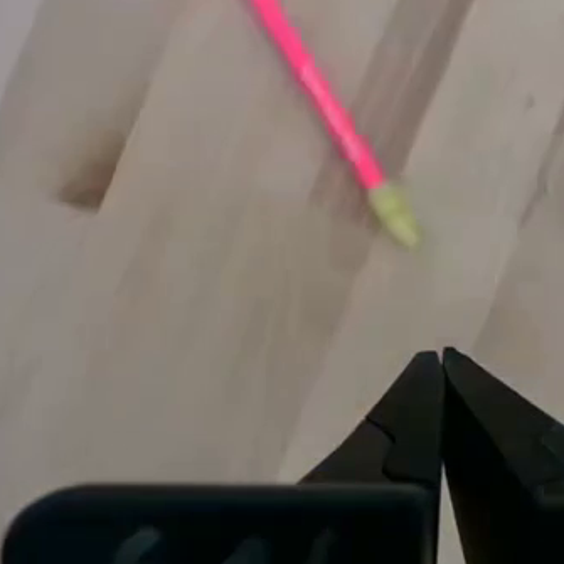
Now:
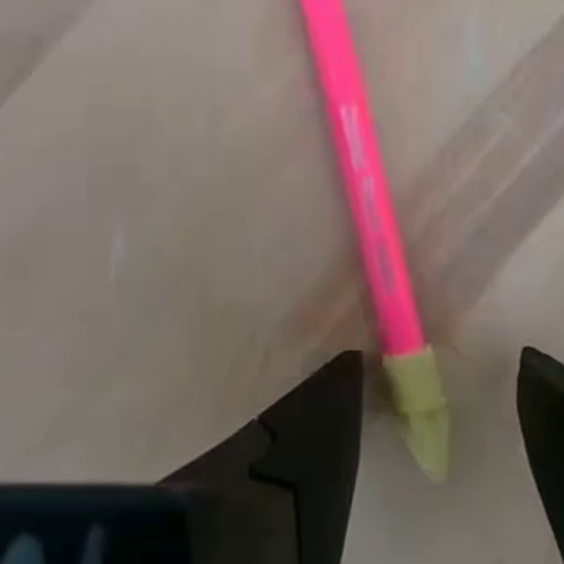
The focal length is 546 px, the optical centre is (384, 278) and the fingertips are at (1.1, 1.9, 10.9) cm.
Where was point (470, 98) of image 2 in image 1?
[370, 46]
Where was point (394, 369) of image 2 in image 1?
[371, 199]
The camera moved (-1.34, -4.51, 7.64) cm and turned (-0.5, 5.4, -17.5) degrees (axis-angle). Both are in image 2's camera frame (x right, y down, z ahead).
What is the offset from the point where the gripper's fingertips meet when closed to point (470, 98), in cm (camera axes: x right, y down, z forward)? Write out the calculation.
Same point in image 1: (370, 46)
Lens distortion: small
Corrected for the turn = (370, 46) rotated by (0.5, -5.4, 17.5) degrees = (391, 39)
Parallax in x = 391 − 470 = -79 px
Pixels from centre = 391 − 384 = 7 px
Depth = (focal length × move right − pixels from centre × move ahead) / parallax = (546 × (-1.34) − 7 × 7.64) / (-79) = (-731.64 − 53.48) / (-79) = -785.12 / (-79) = 9.9 cm
Right of the camera = (x − centre x) × depth / focal length = (470 − 384) × 9.9 / 546 = 1.6 cm
Down from the camera = (y − centre y) × depth / focal length = (98 − 278) × 9.9 / 546 = -3.3 cm
Offset = (right, down, depth) − fingertips = (1.6, -3.3, 9.9) − (1.1, 1.9, 10.9) = (0.5, -5.2, -1.0) cm
If I closed now, would that point be between the fingertips? no
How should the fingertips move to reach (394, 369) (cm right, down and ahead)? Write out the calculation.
Same point in image 1: (371, 199)
Lens distortion: small
Corrected for the turn = (371, 199) rotated by (0.5, -5.4, 17.5) degrees = (345, 186)
Parallax in y = 186 − 369 = -183 px
Pixels from centre = 186 − 278 = -92 px
Depth = (focal length × move down − pixels from centre × move ahead) / parallax = (546 × (-4.51) − (-92) × 7.64) / (-183) = (-2462.46 − (-702.88)) / (-183) = -1759.58 / (-183) = 9.6 cm
Right of the camera = (x − centre x) × depth / focal length = (394 − 384) × 9.6 / 546 = 0.2 cm
Down from the camera = (y − centre y) × depth / focal length = (369 − 278) × 9.6 / 546 = 1.6 cm
Offset = (right, down, depth) − fingertips = (0.2, 1.6, 9.6) − (1.1, 1.9, 10.9) = (-0.9, -0.3, -1.3) cm
If I closed now, would that point be between the fingertips? yes
